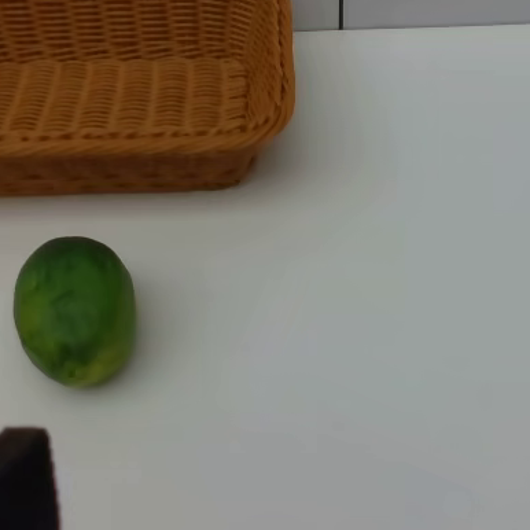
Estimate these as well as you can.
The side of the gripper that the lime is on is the left.
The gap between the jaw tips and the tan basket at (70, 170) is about 17.1 inches.
